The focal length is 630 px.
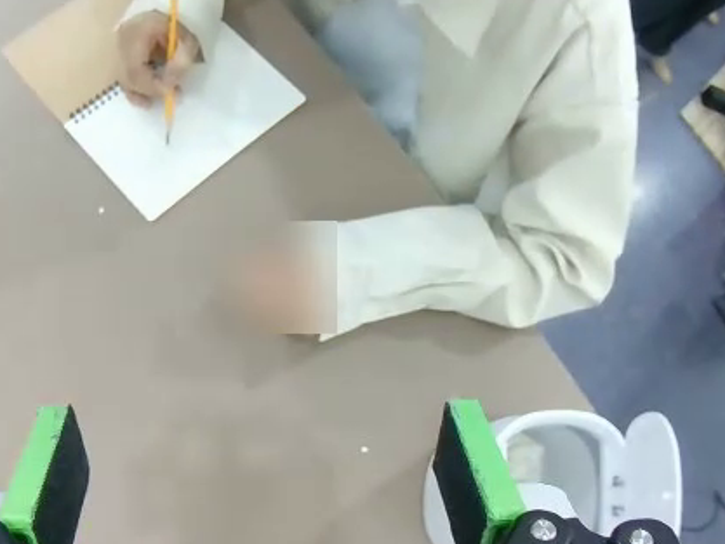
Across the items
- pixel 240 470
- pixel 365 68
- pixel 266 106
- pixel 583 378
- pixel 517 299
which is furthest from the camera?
pixel 583 378

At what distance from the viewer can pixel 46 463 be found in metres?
0.115

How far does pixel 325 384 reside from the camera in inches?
21.68

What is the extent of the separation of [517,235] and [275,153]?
244 mm

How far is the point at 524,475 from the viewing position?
53.8 cm

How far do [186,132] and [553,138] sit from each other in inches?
13.61

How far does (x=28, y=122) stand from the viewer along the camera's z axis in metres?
0.563

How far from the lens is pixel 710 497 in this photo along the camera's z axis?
1566 mm

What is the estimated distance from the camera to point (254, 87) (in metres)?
0.626

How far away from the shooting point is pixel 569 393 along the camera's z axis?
0.597 m

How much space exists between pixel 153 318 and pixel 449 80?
34.7 centimetres

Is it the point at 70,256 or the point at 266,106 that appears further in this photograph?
the point at 266,106

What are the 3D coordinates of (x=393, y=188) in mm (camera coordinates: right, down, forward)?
(31, -82, 622)

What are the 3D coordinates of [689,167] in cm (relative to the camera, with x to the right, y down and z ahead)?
(109.5, -34.2, 189.9)

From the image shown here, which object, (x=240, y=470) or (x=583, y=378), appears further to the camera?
(x=583, y=378)

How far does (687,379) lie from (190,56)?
1.645 meters

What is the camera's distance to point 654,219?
179.5 cm

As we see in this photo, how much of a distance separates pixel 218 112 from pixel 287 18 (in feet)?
0.487

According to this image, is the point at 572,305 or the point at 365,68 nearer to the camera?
the point at 572,305

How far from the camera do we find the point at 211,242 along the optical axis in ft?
1.860

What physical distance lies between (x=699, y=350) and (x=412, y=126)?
4.764ft

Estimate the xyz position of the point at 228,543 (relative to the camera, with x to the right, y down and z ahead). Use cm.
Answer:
(-11.0, 22.9, 49.1)

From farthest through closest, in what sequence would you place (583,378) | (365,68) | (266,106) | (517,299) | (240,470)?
1. (583,378)
2. (365,68)
3. (266,106)
4. (517,299)
5. (240,470)
